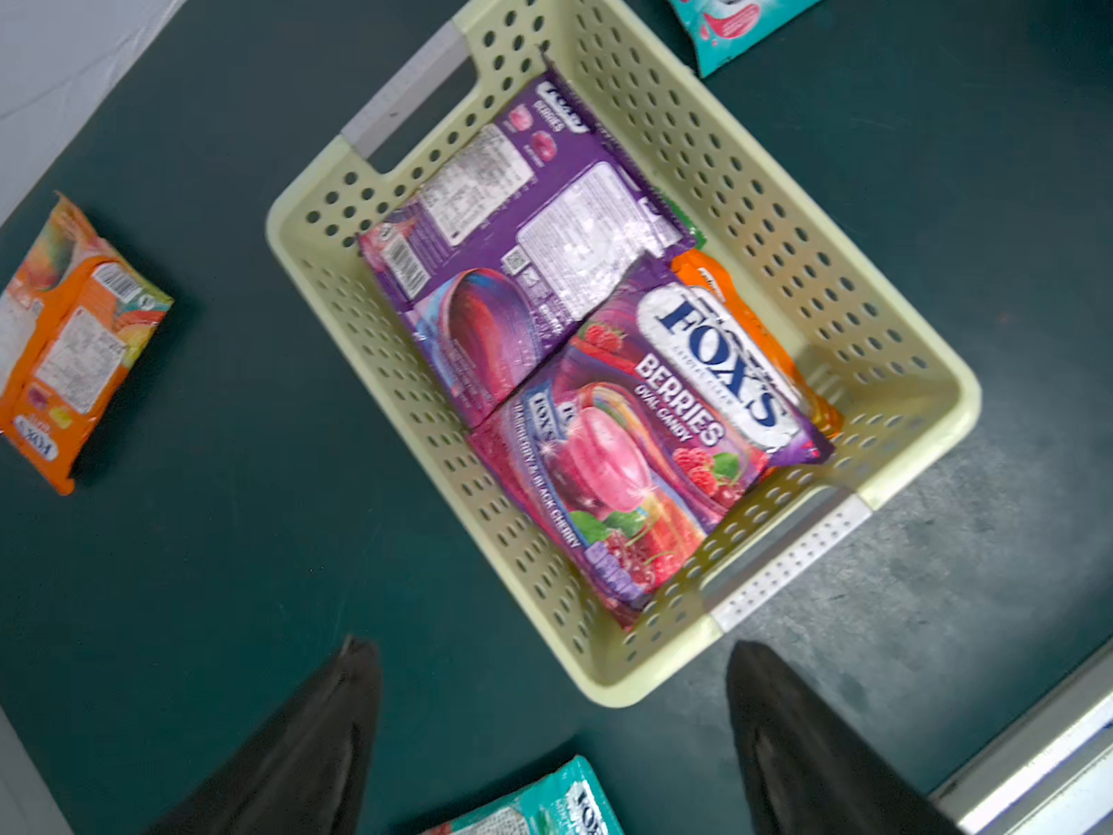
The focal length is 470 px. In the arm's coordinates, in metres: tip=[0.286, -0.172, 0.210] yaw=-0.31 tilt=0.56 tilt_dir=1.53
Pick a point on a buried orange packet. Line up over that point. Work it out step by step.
Buried orange packet: pixel (750, 319)
Spot straight below the gripper: (602, 532)
Error right in the picture ~ 0.084 m
Error up in the picture ~ 0.108 m
Picture right, in the arm's axes = (cos(yaw), sin(yaw)) = (cos(-0.31), sin(-0.31)) = (0.952, -0.305)
Picture up, in the arm's axes = (-sin(yaw), cos(yaw)) = (0.305, 0.952)
Move = error right * picture right + error up * picture up = 0.084 * (0.952, -0.305) + 0.108 * (0.305, 0.952) = (0.113, 0.077) m
New position = tip + move = (0.286, -0.172) + (0.113, 0.077) = (0.399, -0.095) m
Length of the move = sqrt(0.113**2 + 0.077**2) = 0.137 m
Lined up before moving (within 0.02 m)? 0.137 >= 0.02, so no
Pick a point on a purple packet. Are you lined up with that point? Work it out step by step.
Purple packet: pixel (529, 239)
Spot straight below the gripper: (602, 532)
Error right in the picture ~ -0.038 m
Error up in the picture ~ 0.148 m
Picture right, in the arm's axes = (cos(yaw), sin(yaw)) = (cos(-0.31), sin(-0.31)) = (0.952, -0.305)
Picture up, in the arm's axes = (-sin(yaw), cos(yaw)) = (0.305, 0.952)
Move = error right * picture right + error up * picture up = -0.038 * (0.952, -0.305) + 0.148 * (0.305, 0.952) = (0.009, 0.152) m
New position = tip + move = (0.286, -0.172) + (0.009, 0.152) = (0.295, -0.020) m
Length of the move = sqrt(0.009**2 + 0.152**2) = 0.152 m
Lined up (within 0.02 m)? 0.152 >= 0.02, so no
